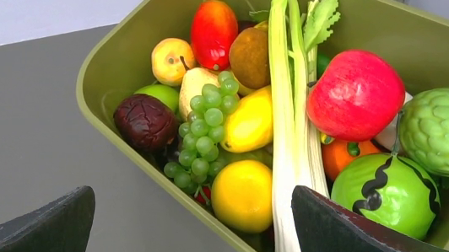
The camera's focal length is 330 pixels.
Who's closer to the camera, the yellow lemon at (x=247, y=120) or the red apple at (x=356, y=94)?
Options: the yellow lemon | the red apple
the red apple
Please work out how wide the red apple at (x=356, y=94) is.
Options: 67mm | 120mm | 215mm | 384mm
67mm
